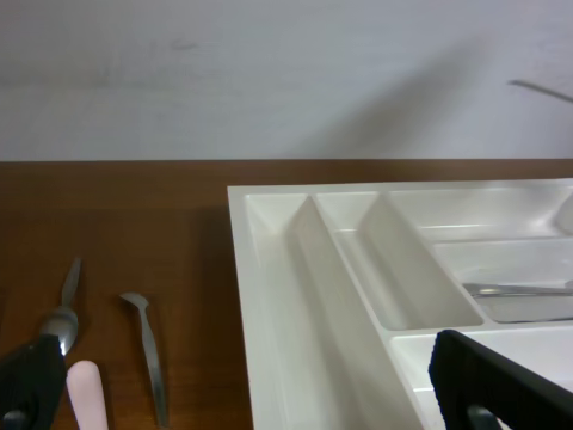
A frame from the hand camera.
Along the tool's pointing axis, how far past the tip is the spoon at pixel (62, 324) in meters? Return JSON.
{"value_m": 0.166}
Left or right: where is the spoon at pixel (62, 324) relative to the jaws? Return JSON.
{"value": "left"}
